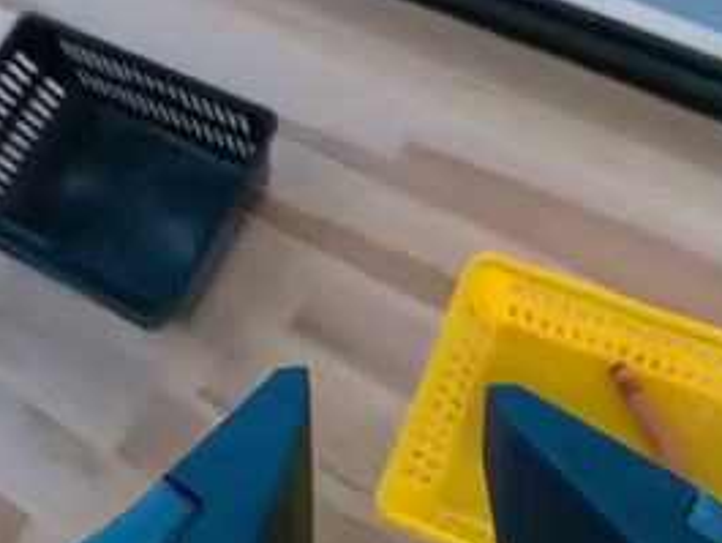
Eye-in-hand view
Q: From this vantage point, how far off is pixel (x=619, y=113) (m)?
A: roughly 0.429 m
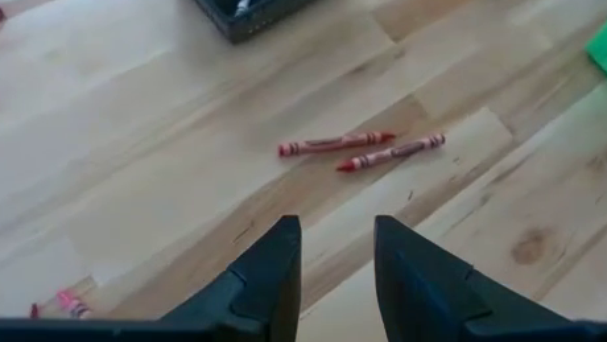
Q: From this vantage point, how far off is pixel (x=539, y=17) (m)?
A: roughly 0.402 m
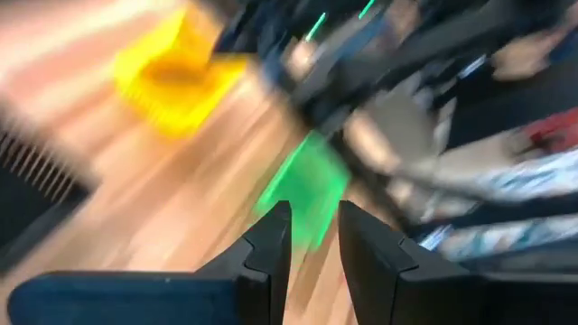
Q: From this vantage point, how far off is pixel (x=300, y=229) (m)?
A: roughly 0.446 m
